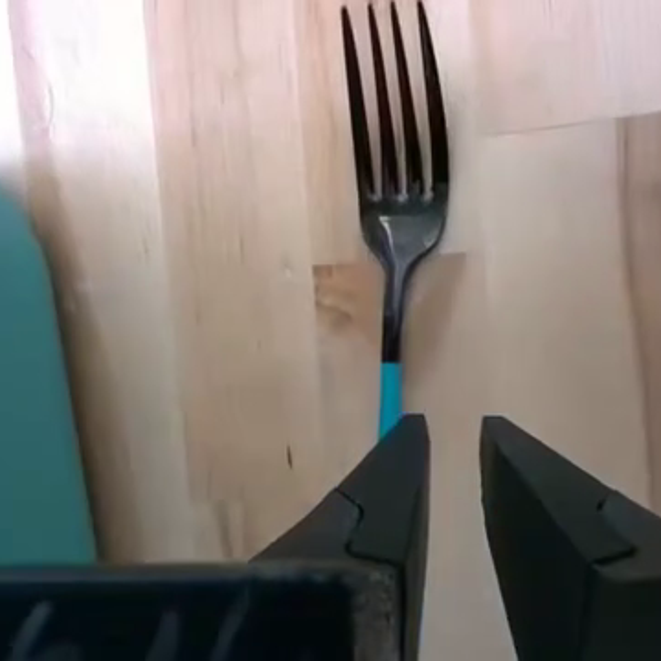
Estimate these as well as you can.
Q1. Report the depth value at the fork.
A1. 144 mm

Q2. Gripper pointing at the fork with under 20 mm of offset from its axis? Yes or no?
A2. no

